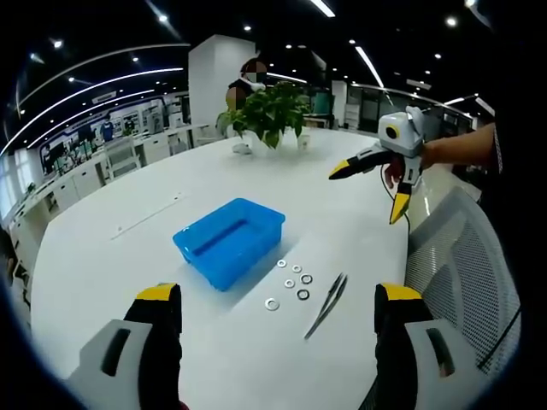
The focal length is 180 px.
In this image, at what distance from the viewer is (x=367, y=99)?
481.0 centimetres

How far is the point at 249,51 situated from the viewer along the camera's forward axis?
2.860m

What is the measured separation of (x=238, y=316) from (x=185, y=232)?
164 millimetres

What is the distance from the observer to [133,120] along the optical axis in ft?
10.624

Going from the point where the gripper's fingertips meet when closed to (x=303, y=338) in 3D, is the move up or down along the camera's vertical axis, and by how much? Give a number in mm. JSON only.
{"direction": "down", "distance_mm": 106}

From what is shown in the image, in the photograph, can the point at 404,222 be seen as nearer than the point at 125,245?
No

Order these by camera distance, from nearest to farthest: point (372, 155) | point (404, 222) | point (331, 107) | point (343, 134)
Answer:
point (372, 155)
point (404, 222)
point (343, 134)
point (331, 107)

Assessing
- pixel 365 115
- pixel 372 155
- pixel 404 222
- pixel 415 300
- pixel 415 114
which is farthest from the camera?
pixel 365 115

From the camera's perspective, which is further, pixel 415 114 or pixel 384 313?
pixel 415 114

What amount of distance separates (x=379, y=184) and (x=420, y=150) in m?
0.343

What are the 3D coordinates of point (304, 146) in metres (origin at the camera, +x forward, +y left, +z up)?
(0.853, -0.136, 0.292)

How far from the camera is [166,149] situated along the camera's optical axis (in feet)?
7.225

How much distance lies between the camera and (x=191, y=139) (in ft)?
11.015

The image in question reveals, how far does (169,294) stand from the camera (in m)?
0.083

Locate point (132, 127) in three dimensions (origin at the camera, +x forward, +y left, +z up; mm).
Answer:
(3278, 3791, 2047)

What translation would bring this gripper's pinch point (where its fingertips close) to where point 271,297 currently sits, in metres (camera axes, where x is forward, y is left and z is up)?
(0.117, 0.012, -0.072)

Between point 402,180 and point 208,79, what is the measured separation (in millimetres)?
3999

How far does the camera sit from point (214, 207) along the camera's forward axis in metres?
0.440

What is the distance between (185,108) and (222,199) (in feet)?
15.218

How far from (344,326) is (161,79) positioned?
5.635m

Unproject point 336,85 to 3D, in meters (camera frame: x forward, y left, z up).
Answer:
(5.005, -2.049, 4.140)

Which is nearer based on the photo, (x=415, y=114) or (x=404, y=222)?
(x=415, y=114)

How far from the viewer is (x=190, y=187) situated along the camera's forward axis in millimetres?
544

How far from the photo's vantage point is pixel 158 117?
2634 mm

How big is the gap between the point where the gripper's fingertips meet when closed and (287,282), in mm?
152

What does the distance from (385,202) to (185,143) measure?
4075mm

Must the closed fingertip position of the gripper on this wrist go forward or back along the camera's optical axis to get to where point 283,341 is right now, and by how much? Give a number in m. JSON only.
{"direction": "forward", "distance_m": 0.059}
